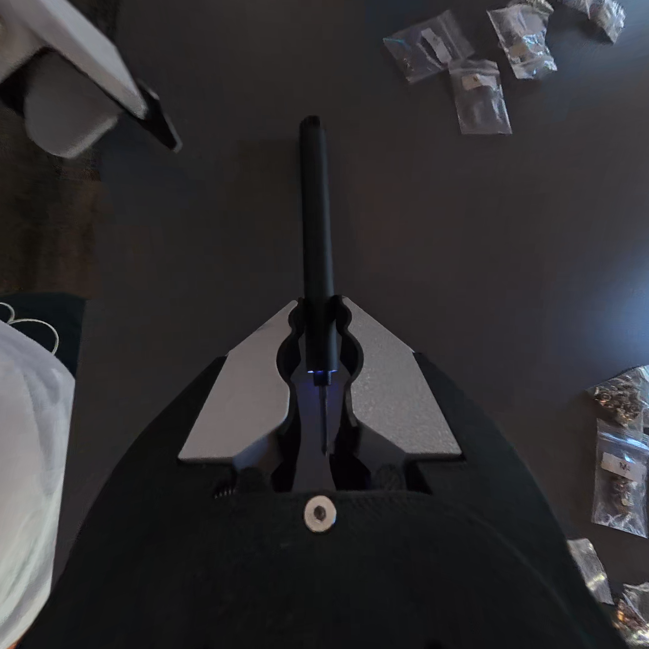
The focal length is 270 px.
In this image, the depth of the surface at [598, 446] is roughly 17.3 cm.
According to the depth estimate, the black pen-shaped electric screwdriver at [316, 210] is 15.2 cm from the camera.
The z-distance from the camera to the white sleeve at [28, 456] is 19.6 cm.
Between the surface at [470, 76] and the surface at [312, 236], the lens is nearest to the surface at [312, 236].
